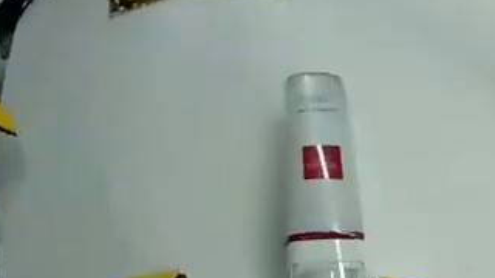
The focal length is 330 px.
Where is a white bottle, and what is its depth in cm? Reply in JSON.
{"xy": [325, 237], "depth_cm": 10.5}
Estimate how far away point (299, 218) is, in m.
0.111
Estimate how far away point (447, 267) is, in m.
0.121
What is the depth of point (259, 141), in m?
0.165
